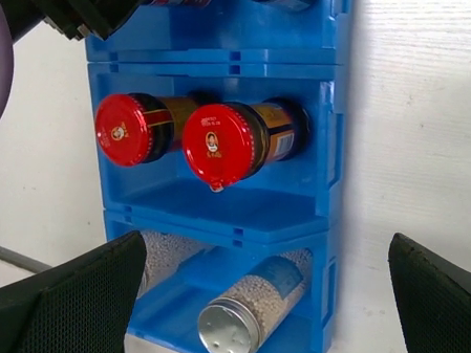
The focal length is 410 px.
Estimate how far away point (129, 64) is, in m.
0.378
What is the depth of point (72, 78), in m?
0.570
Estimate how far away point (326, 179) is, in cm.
38.1
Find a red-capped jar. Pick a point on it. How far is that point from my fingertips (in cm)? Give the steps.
Where the fingertips would meet: at (265, 240), depth ≈ 14.9 cm
Red-capped jar: at (140, 126), depth ≈ 35.5 cm
Forward = object depth - fingertip depth = 35.5 - 14.9 = 20.6 cm
Right of the fingertips ≈ -11.8 cm
Down from the fingertips ≈ -7.6 cm
Total distance = sqrt(forward^2 + right^2 + down^2) = sqrt(20.6^2 + (-11.8)^2 + (-7.6)^2) = 24.9 cm
